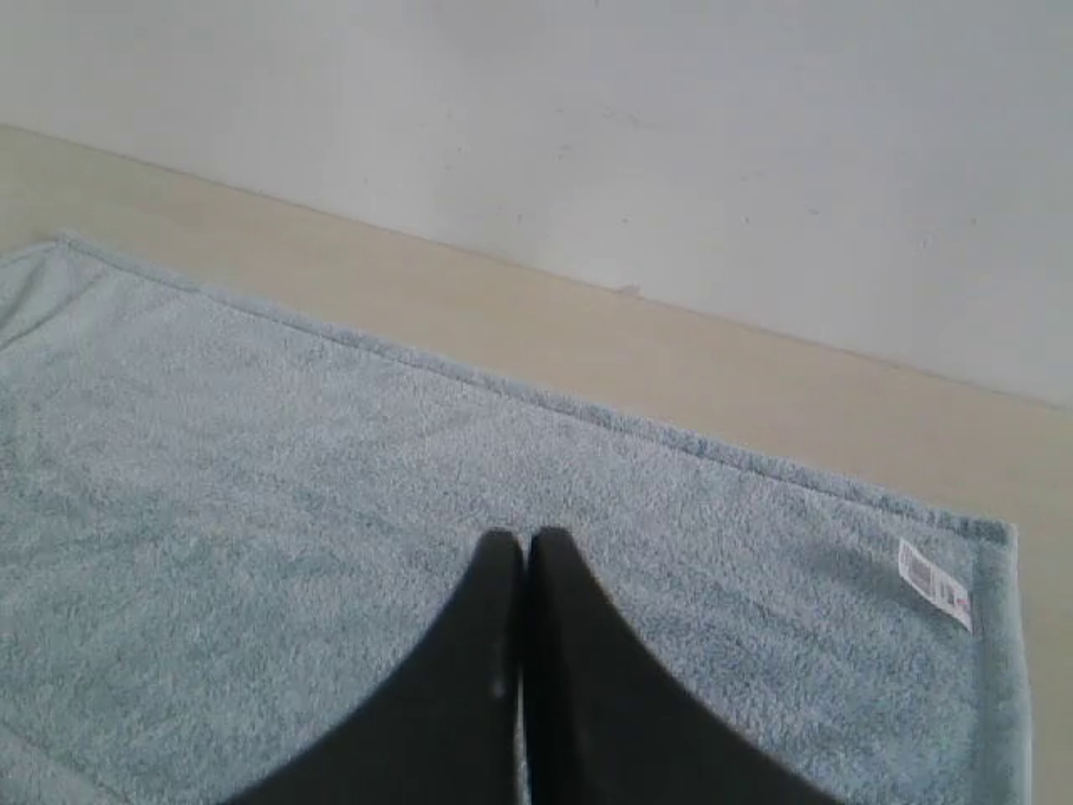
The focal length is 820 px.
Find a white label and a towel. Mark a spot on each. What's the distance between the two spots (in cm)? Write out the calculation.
White label: at (929, 579), depth ≈ 41.3 cm
Towel: at (252, 490), depth ≈ 44.6 cm
Gap in the image plane ≈ 34.9 cm
Depth gap = 44.6 − 41.3 = 3.3 cm
Total distance = √(gap in the image plane² + depth gap²) = √(34.9² + 3.3²) = 35.1 cm
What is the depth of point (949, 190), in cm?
56.2
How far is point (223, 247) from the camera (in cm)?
71.6
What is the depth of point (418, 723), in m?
0.07
